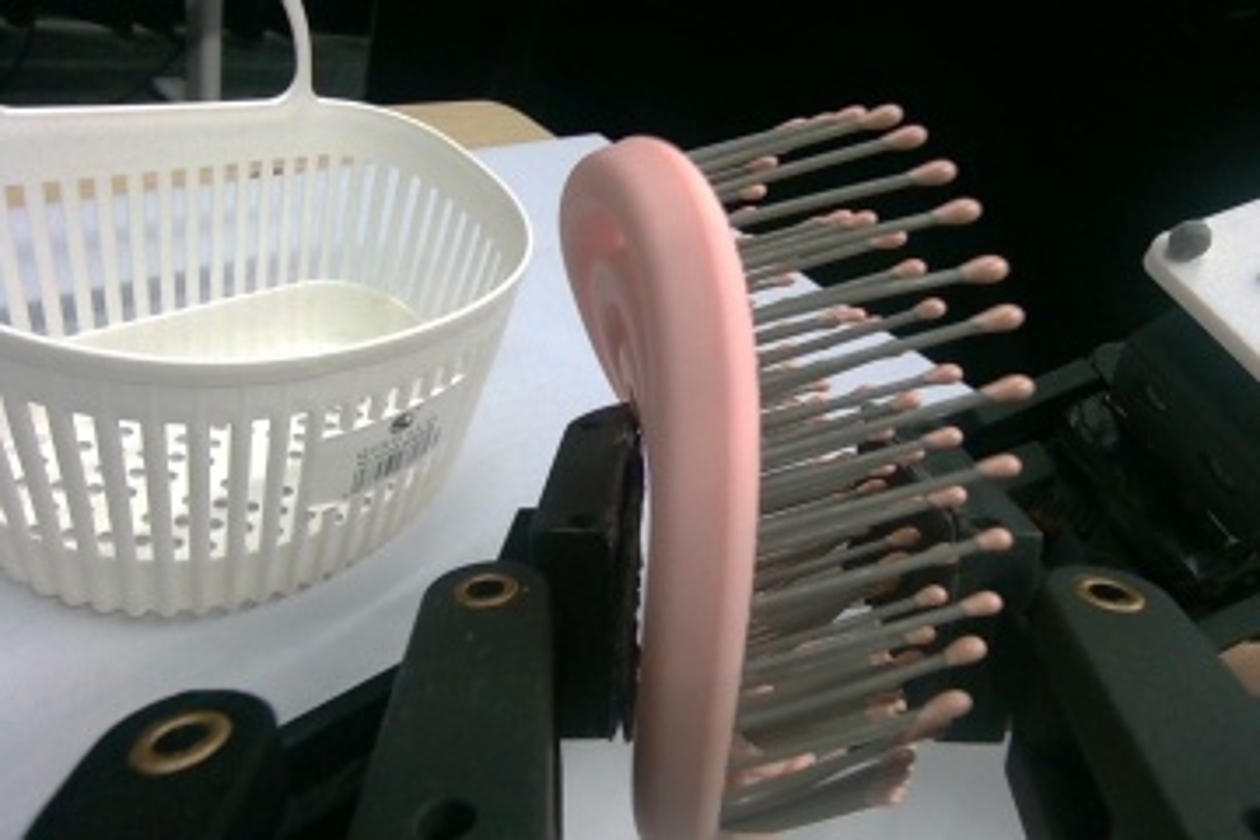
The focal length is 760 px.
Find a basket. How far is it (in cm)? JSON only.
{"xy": [232, 267], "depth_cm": 26.2}
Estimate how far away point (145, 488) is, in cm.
17.8
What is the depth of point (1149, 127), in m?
1.066
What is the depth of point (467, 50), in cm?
146.5
